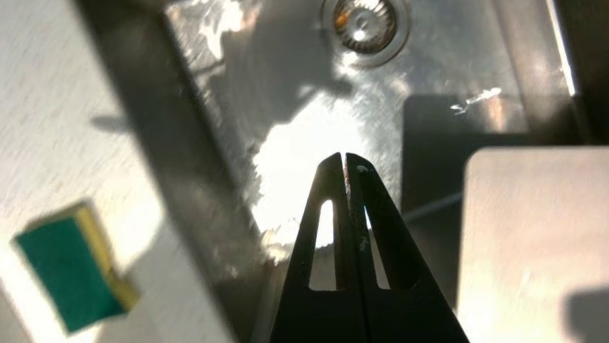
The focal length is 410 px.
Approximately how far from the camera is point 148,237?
0.341m

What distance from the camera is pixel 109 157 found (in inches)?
12.98

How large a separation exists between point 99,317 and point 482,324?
33.0 cm

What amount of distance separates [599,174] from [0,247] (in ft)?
1.662

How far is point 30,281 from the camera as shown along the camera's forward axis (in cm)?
34.4

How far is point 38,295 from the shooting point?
34.6cm

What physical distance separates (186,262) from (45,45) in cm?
20.1

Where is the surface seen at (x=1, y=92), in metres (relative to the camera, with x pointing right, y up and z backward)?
(-0.235, 0.061, -0.320)

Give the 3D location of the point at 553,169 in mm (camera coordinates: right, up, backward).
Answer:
(209, 1, -340)

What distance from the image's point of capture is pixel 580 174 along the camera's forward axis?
34.2cm

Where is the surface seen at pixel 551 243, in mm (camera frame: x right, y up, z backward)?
(214, -62, -349)

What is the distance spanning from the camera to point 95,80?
321 mm

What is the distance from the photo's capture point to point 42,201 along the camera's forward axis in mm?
333

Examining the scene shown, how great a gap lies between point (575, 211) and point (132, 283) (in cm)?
38.3

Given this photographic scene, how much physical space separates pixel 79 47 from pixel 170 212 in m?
0.145

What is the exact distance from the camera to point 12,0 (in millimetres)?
313

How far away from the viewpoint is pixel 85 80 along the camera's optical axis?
0.320m

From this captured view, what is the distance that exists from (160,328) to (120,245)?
81 mm
